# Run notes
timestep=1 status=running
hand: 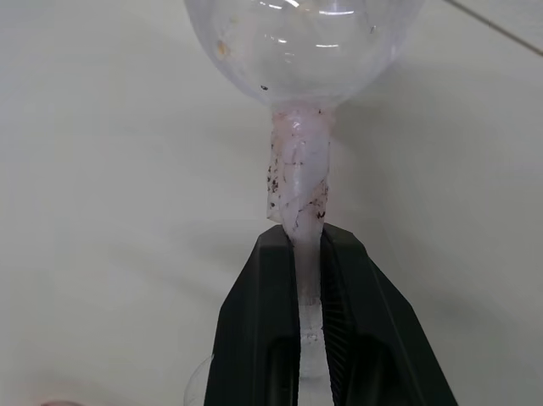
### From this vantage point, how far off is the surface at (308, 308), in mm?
89 millimeters

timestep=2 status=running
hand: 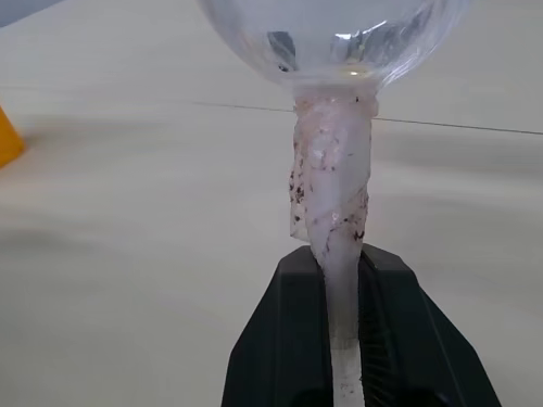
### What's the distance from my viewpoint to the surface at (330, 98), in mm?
82 millimeters

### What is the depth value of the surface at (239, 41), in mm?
92 millimeters

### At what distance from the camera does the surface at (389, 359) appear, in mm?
62 millimeters

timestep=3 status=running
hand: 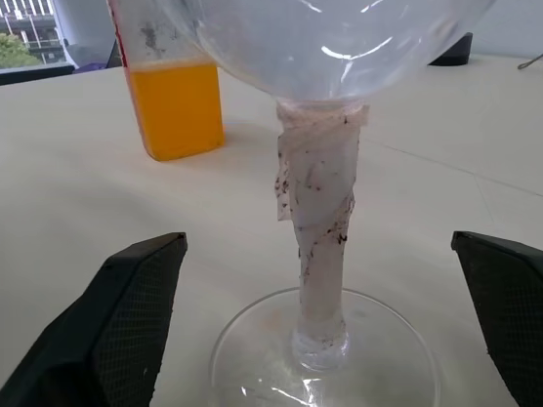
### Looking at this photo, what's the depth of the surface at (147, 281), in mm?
75 millimeters

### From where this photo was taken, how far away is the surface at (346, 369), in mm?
113 millimeters

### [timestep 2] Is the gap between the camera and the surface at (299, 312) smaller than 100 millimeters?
yes

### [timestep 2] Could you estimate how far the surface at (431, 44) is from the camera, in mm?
90 millimeters

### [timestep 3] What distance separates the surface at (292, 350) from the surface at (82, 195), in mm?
176 millimeters

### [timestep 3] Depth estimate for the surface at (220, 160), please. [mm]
275 millimeters

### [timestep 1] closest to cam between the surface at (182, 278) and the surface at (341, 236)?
the surface at (341, 236)

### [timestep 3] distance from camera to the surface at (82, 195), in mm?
237 millimeters

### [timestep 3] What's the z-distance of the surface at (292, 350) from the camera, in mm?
121 millimeters

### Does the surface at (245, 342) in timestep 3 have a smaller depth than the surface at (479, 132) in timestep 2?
yes

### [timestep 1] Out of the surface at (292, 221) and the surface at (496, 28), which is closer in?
the surface at (292, 221)

